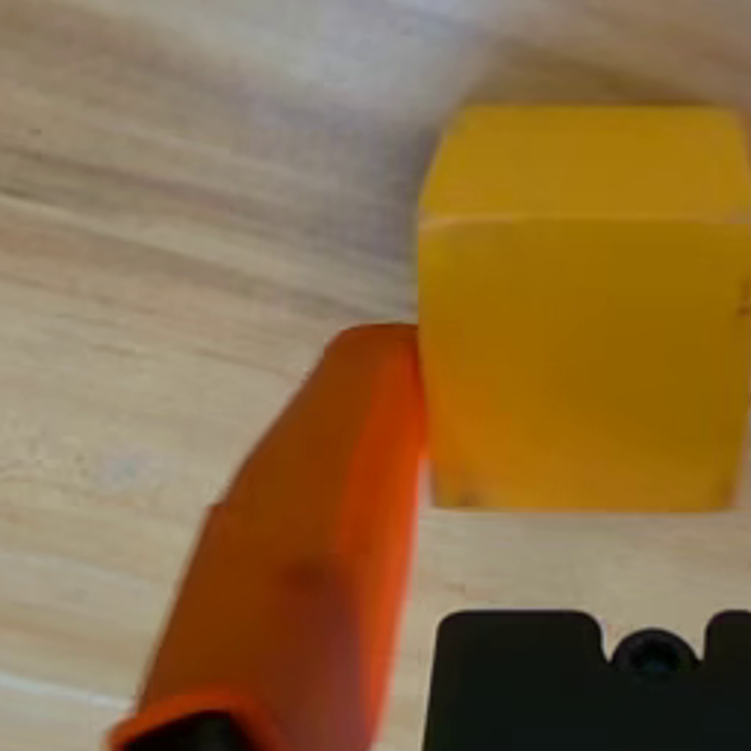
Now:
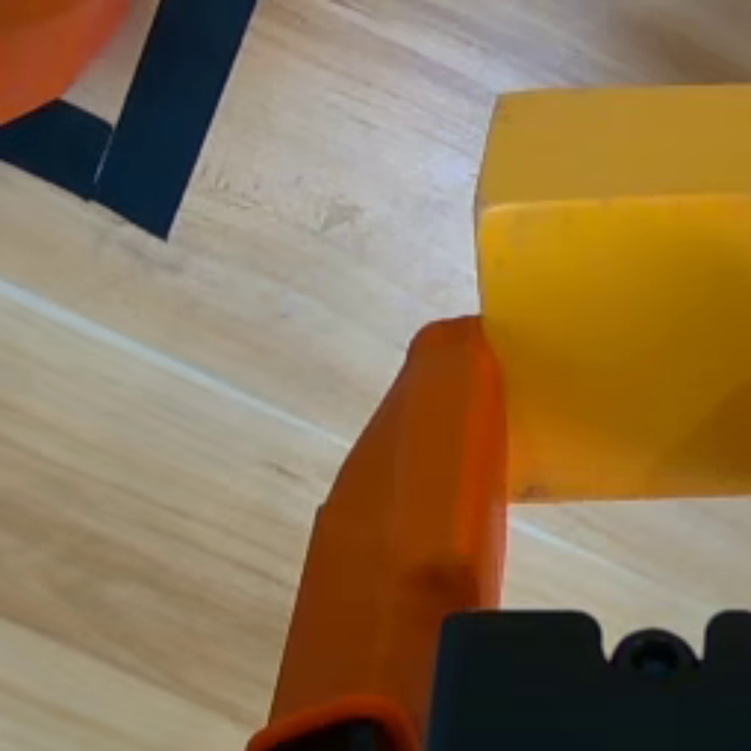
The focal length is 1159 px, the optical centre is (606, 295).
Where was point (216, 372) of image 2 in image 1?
[10, 667]
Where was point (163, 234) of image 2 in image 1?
out of view
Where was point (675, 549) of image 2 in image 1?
out of view
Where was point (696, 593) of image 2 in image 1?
out of view
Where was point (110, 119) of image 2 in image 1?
out of view
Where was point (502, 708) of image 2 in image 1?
on the gripper
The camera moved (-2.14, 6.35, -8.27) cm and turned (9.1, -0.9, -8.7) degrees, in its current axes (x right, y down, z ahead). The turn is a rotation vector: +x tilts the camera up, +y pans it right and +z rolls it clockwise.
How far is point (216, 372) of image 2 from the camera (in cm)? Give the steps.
Same point in image 1: (10, 667)
Lens distortion: too large to triangulate
Depth by eye: about 27.9 cm
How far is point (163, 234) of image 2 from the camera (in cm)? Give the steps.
Same point in image 1: out of view, so can't triangulate
Depth by eye: about 27.0 cm
